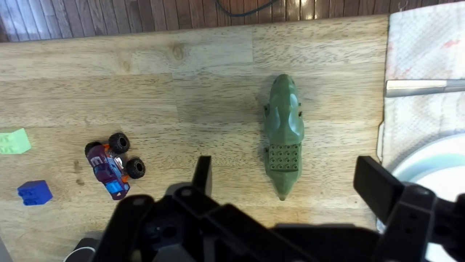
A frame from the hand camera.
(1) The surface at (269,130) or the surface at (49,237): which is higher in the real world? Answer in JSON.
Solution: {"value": "surface at (269,130)"}
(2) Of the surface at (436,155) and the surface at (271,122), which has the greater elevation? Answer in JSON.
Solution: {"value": "surface at (271,122)"}
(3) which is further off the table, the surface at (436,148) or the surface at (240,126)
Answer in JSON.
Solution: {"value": "surface at (436,148)"}
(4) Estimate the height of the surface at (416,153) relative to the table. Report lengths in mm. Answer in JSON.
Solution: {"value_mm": 21}
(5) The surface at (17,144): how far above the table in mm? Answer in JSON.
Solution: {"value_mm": 16}
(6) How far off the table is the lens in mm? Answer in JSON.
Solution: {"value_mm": 311}
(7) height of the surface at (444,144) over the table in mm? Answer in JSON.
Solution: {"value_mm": 21}
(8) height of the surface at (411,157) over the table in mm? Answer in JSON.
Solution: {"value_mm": 21}
